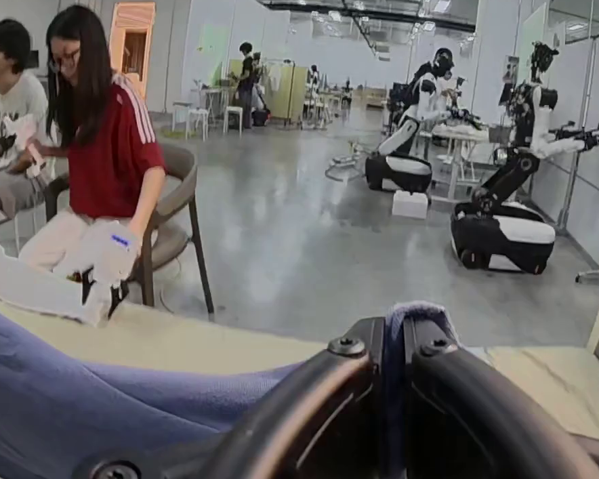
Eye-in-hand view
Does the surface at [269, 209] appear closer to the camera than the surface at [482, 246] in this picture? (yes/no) No.
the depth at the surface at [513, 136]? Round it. ~2.1 metres.
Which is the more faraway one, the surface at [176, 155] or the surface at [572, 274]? The surface at [572, 274].
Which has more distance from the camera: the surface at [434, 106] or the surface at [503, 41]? The surface at [503, 41].
